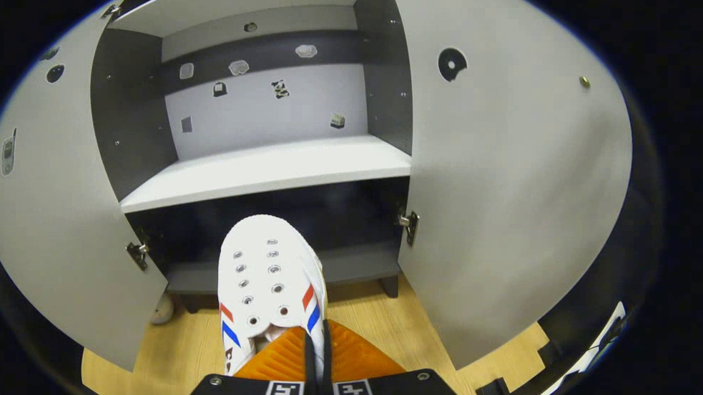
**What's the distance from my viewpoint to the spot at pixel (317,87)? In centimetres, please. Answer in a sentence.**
The depth is 45.6 cm.

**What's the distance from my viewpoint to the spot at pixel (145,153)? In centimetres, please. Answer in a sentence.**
The depth is 30.4 cm.

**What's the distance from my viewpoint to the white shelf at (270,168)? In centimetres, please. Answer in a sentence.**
The depth is 31.6 cm.

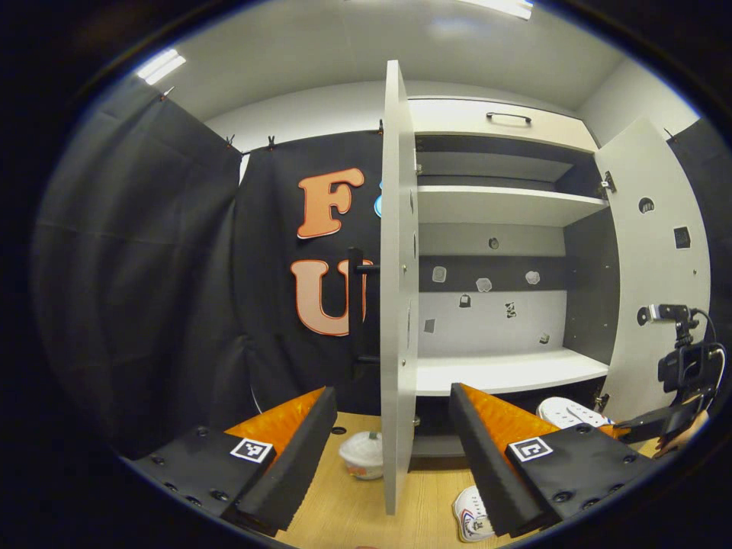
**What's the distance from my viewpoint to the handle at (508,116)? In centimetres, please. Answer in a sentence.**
The depth is 43.0 cm.

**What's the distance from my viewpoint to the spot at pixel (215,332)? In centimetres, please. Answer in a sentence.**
The depth is 84.5 cm.

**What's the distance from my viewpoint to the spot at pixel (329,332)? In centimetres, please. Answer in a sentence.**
The depth is 92.6 cm.

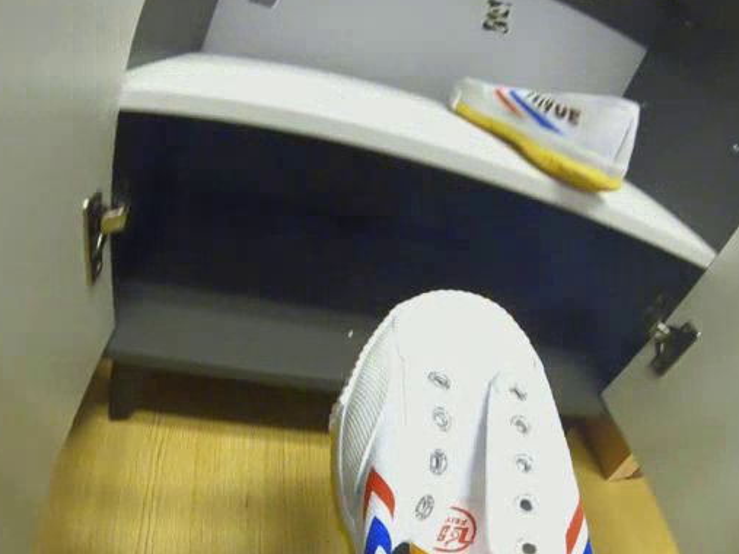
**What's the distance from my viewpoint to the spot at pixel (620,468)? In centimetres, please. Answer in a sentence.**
The depth is 52.6 cm.

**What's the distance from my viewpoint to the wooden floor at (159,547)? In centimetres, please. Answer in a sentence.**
The depth is 31.8 cm.

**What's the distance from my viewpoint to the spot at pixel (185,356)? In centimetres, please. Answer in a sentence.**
The depth is 39.6 cm.

